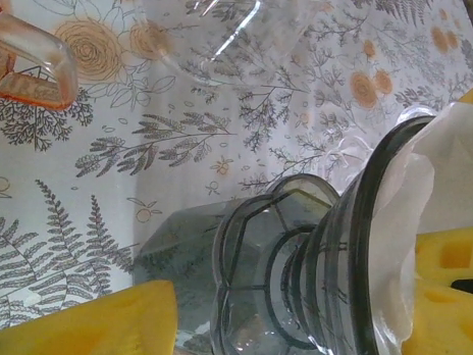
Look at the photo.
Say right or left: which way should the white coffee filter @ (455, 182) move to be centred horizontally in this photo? left
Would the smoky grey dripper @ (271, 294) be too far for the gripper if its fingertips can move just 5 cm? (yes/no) yes
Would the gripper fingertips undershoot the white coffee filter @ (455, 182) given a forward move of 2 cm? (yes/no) yes
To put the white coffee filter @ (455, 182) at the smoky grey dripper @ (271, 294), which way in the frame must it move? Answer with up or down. down
